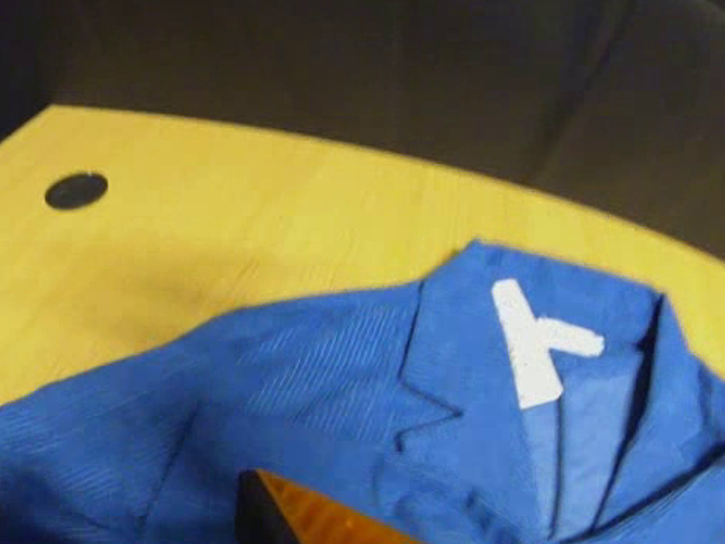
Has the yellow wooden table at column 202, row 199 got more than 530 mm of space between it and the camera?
nope
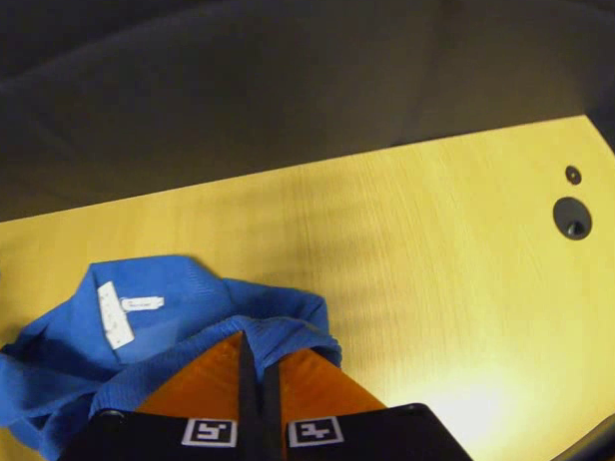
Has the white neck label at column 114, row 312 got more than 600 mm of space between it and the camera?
nope
